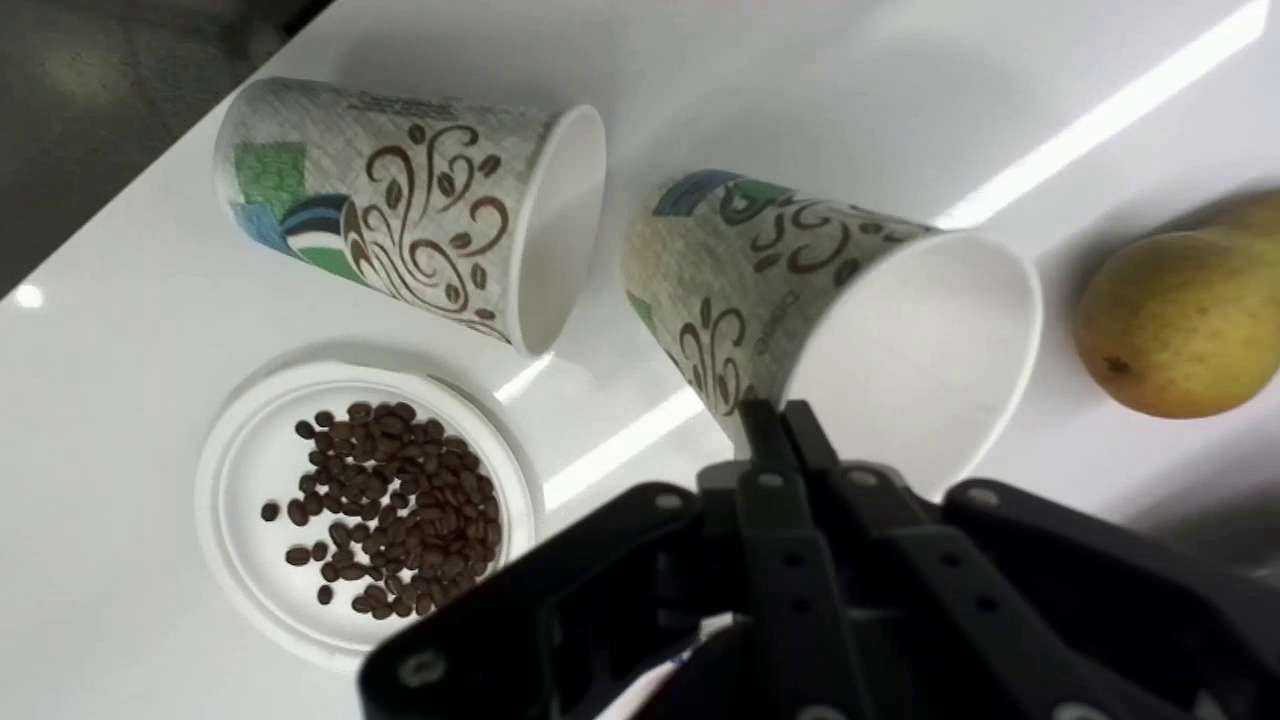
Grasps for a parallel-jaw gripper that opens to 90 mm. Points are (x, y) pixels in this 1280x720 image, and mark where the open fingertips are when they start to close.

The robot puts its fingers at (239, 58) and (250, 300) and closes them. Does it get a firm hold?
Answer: No

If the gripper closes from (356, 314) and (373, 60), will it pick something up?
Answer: Yes

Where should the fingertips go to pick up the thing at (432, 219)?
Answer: [[368, 315], [397, 55]]

